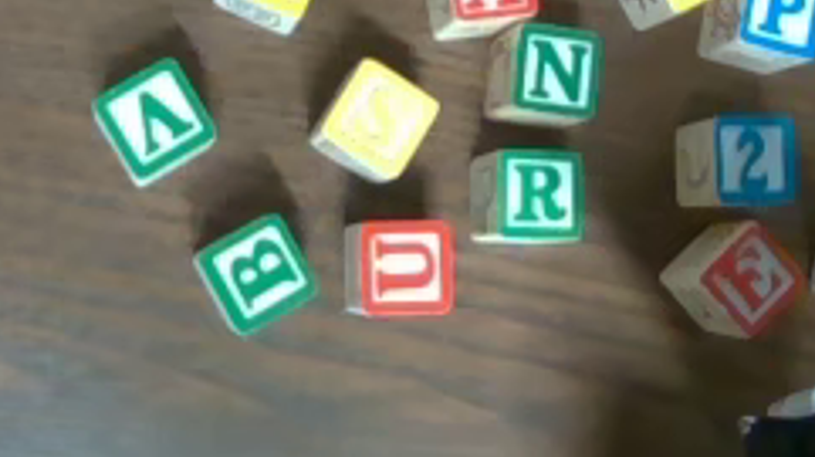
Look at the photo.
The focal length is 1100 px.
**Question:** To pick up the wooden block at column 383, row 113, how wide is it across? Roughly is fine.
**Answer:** I'd say 31 millimeters.

